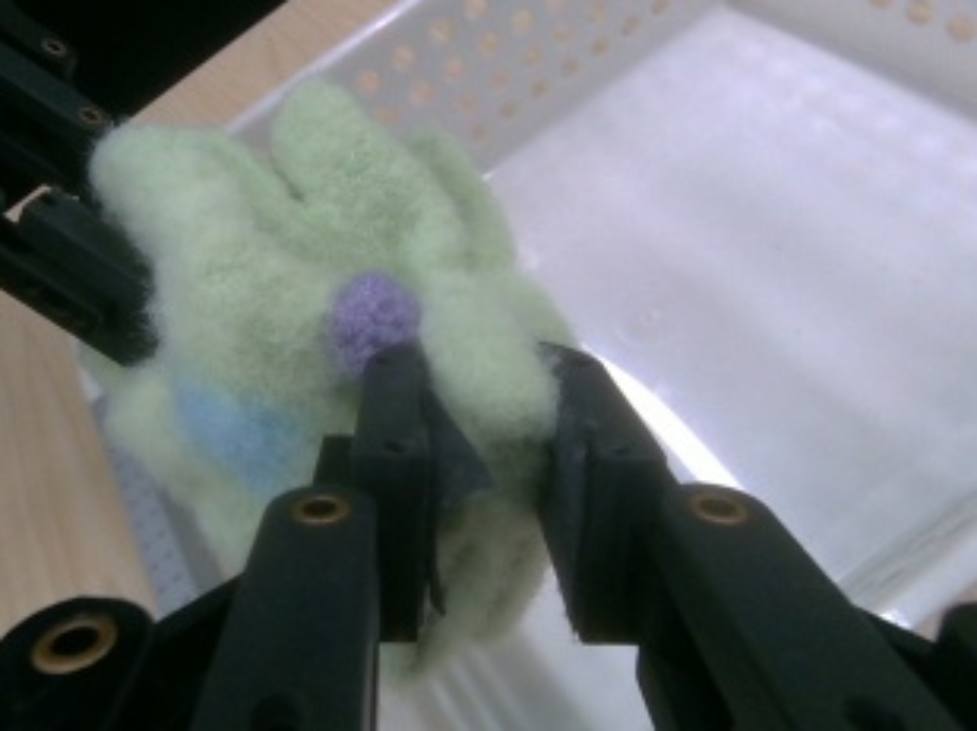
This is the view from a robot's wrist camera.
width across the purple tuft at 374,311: 1.3 cm
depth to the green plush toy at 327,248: 10.4 cm
